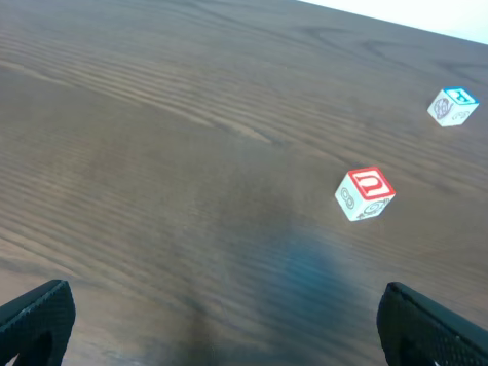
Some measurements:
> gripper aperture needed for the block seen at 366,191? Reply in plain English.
Approximately 4.2 centimeters.
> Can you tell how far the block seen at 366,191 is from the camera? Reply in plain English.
About 26.4 centimeters.
